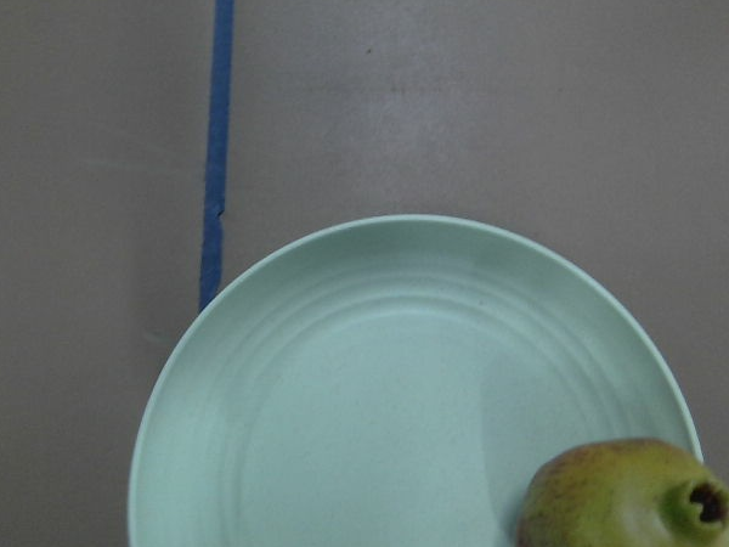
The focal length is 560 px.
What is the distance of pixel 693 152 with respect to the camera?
28.4 centimetres

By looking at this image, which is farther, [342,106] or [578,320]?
[342,106]

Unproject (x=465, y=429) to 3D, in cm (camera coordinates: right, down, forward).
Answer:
(4.5, 6.9, 24.8)

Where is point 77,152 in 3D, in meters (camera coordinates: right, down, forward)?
(-0.141, -0.060, 0.276)

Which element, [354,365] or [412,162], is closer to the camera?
[354,365]

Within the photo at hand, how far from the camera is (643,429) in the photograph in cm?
23.8

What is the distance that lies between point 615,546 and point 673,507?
0.074 feet

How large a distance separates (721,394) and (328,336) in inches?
7.24

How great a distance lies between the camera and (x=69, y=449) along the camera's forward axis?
249 mm

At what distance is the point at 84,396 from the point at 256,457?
8.4 centimetres

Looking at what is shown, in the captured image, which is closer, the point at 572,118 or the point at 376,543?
the point at 376,543

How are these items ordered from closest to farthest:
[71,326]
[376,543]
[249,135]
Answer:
[376,543]
[71,326]
[249,135]

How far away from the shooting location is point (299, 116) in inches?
11.14

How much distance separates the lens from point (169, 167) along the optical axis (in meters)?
0.28

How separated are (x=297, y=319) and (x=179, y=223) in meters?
0.08

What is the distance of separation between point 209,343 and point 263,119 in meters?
0.12

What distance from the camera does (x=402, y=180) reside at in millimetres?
277

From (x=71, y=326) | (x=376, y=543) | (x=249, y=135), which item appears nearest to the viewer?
(x=376, y=543)

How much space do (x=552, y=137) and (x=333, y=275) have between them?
0.13 metres

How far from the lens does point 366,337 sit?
0.26 m

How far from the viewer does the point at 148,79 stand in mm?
285

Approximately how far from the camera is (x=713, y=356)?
264 mm

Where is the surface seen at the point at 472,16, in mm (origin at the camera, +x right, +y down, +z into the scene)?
(57, -136, 297)
